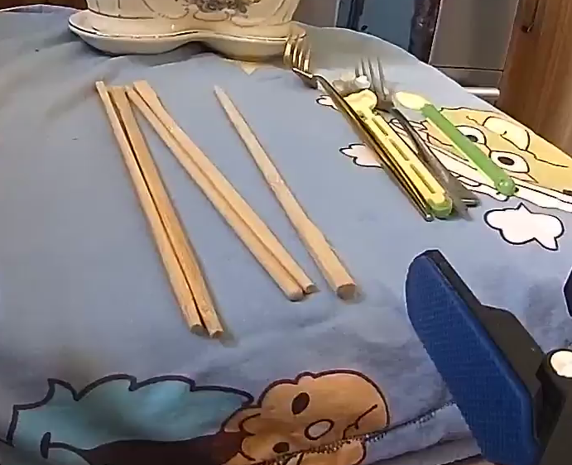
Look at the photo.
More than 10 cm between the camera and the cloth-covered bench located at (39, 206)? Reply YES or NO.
YES

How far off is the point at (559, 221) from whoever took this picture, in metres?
0.233 m

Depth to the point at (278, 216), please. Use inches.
7.8 in

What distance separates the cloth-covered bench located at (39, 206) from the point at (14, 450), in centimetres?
9.3 cm

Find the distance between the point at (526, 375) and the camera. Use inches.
3.0 in

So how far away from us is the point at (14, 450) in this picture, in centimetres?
12.1 cm

